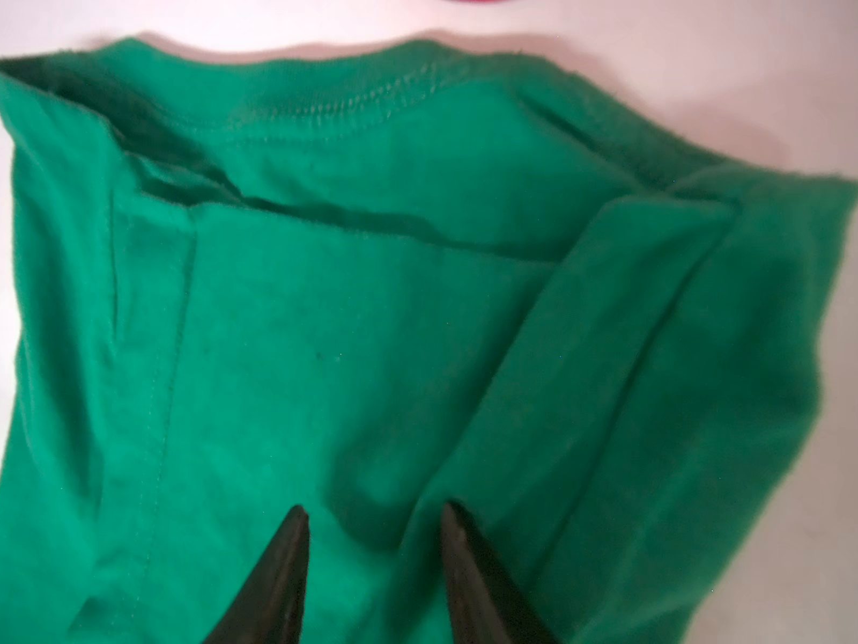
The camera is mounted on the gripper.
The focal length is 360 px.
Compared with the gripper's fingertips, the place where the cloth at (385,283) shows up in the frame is higher.
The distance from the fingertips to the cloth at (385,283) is 0.060 meters.
